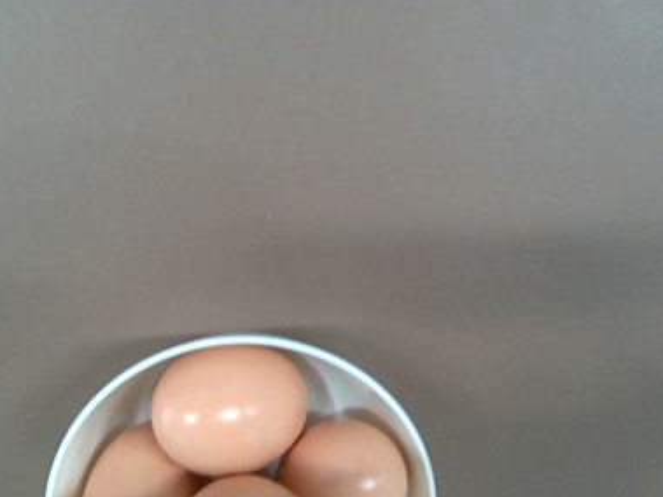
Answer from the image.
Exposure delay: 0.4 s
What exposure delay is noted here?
0.4 s
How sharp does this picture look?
It looks a bit soft and grainy rather than crisp.
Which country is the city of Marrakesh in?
Morocco
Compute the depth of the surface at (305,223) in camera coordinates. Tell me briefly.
Around 235 mm.
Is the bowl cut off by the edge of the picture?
Yes, at the bottom.
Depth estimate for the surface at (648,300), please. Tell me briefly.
I'd say 257 mm.
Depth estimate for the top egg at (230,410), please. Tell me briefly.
198 mm.
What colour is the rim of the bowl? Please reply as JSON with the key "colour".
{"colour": "white"}
